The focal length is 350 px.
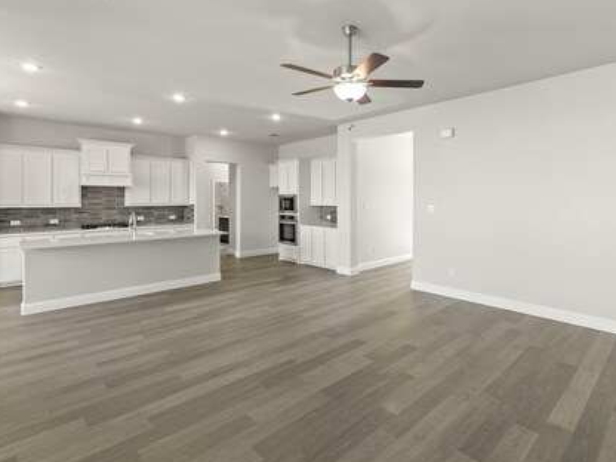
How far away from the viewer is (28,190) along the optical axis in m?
6.70

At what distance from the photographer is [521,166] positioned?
402cm

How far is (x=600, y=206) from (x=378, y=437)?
3323 mm

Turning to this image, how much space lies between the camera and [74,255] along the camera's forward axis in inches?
203

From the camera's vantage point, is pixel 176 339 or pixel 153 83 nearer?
pixel 176 339

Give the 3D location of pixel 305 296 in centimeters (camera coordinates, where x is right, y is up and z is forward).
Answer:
(2, -93, 525)

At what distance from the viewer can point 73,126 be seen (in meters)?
7.27

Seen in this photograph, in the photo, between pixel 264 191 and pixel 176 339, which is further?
pixel 264 191

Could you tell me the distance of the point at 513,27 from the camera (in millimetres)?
2615

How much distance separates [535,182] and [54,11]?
490 cm

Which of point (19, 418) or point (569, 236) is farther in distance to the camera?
point (569, 236)

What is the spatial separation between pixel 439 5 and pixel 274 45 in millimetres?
1499

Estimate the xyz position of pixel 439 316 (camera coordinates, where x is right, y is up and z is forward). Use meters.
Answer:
(1.61, -1.01, 4.19)

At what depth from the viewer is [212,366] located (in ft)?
10.6

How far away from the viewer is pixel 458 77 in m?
3.80

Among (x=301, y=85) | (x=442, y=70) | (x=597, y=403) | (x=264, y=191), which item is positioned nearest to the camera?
(x=597, y=403)

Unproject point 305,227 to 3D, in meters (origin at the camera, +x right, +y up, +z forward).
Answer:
(0.03, 0.11, 7.67)

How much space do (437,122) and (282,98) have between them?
2.27 meters

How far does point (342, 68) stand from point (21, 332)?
14.1 ft

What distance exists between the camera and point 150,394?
2.84 m

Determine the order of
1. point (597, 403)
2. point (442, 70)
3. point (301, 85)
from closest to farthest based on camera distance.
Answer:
point (597, 403)
point (442, 70)
point (301, 85)

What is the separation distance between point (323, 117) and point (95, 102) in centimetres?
343

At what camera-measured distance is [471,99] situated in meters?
4.44
